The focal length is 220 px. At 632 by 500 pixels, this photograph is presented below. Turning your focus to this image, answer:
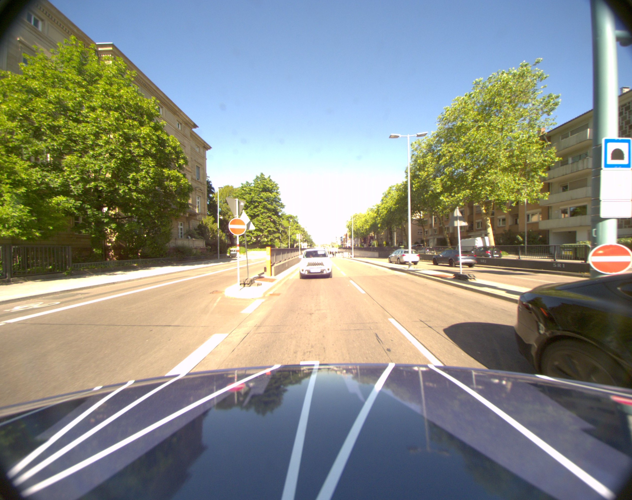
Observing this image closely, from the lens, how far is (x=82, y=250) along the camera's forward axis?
15.5m

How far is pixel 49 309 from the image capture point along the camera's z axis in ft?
20.4

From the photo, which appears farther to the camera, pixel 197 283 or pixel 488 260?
pixel 488 260

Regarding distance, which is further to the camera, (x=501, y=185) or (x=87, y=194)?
(x=501, y=185)

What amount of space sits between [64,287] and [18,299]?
6.32 ft

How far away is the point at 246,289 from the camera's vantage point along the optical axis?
845 centimetres

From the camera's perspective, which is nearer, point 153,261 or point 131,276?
point 131,276

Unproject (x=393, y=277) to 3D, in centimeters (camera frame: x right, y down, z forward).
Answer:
(405, 130, 1176)

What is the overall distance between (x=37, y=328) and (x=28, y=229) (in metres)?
7.36

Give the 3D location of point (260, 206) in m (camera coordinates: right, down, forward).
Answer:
(-9.87, -8.01, 38.64)

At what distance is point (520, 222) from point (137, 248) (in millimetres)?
43325

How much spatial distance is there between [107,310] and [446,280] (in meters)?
11.7

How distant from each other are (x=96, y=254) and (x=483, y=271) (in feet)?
78.1

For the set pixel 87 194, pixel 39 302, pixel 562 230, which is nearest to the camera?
pixel 39 302

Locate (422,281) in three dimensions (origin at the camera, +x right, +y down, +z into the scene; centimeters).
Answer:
(469, 130, 989)

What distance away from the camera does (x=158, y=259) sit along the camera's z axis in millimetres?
17634

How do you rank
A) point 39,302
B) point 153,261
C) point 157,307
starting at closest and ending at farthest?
point 157,307 < point 39,302 < point 153,261

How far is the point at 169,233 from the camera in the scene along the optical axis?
58.2 ft

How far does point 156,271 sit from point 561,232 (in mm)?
41171

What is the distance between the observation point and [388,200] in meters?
55.0

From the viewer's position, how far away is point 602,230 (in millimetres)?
21411

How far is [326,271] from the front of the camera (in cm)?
1244

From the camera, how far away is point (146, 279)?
37.6 ft
